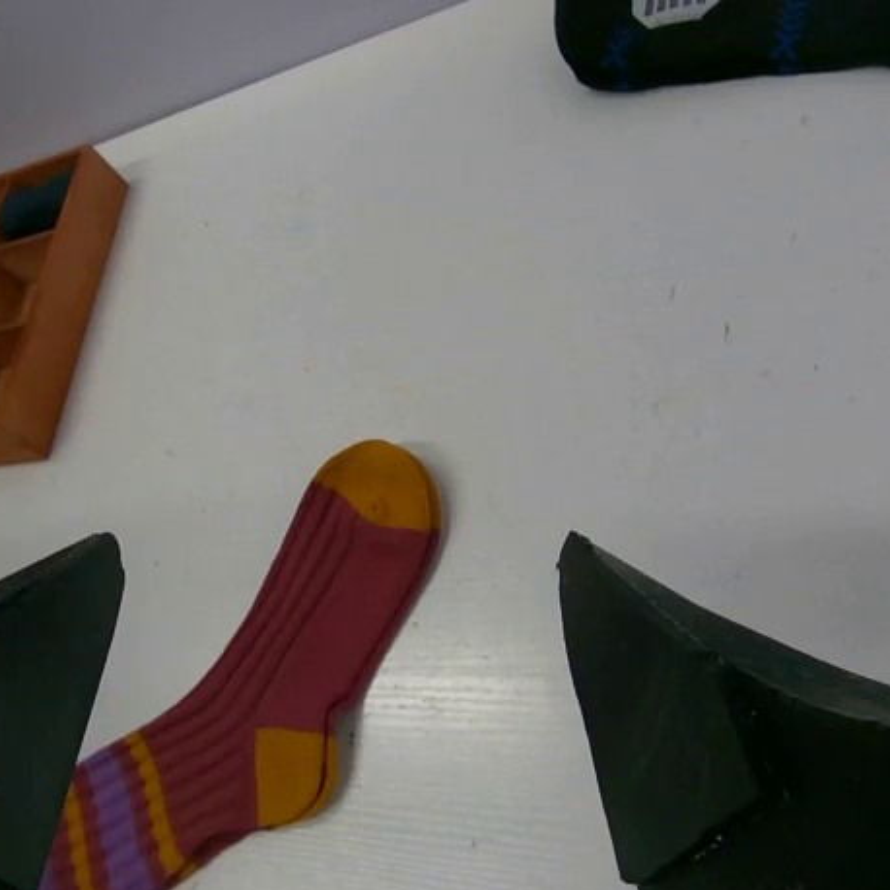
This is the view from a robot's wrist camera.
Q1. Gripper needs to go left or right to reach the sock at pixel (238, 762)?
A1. Easy: left.

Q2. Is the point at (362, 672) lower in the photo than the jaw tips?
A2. Yes.

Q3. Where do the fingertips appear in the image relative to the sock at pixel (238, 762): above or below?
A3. In the image, the fingertips are above the sock at pixel (238, 762).

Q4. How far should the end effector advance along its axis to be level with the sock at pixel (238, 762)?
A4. Something like 0.047 m.

